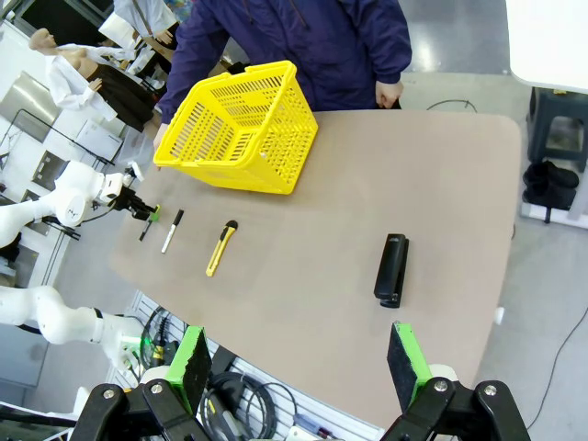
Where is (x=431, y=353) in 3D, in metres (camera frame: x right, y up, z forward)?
(0.211, -0.191, 0.460)

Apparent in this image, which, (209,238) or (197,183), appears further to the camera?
(197,183)

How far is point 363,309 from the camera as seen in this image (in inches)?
21.56

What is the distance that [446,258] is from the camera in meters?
0.504

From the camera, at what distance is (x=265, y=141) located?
0.659 m

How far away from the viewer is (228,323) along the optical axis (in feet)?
2.258

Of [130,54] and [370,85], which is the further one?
[130,54]

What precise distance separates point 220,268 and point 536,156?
1395mm

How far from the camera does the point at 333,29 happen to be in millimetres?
699

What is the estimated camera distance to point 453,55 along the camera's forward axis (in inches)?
68.37

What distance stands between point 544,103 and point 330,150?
956 mm

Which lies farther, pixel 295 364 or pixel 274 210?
pixel 274 210

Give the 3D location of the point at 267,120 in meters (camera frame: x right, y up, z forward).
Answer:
(-0.048, 0.194, 0.573)

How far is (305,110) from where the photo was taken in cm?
68.8

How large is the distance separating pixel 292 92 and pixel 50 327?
89.1cm

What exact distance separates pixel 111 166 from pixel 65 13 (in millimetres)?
2111

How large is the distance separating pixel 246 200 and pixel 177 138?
0.801ft

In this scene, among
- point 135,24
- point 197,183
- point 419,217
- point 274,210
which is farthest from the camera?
point 135,24

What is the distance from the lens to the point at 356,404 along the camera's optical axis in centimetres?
48.6

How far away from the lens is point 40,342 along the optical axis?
316.3 centimetres

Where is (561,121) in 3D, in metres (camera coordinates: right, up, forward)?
(1.291, 0.521, 1.173)

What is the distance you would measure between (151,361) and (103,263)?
251.2 centimetres

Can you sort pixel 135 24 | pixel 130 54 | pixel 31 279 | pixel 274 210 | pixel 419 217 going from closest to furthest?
pixel 419 217, pixel 274 210, pixel 135 24, pixel 130 54, pixel 31 279
